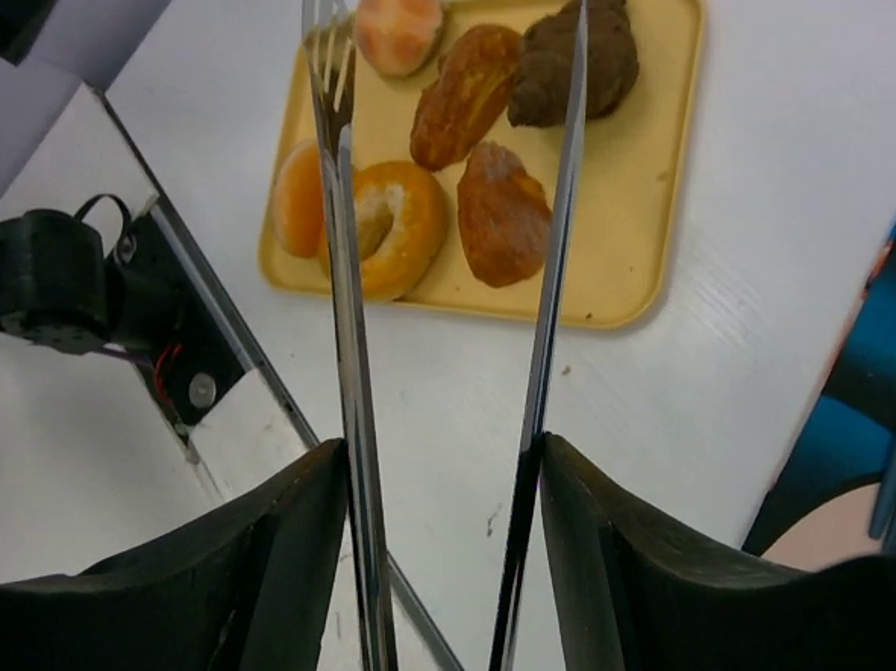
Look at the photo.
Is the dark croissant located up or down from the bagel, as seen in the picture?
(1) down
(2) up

(2)

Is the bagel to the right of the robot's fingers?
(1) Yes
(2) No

(2)

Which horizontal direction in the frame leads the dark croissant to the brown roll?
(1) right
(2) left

(2)

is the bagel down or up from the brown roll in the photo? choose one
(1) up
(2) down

(2)

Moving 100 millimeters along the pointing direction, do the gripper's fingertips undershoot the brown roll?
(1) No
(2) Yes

(2)

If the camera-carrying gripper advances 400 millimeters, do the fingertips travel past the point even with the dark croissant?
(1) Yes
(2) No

(1)

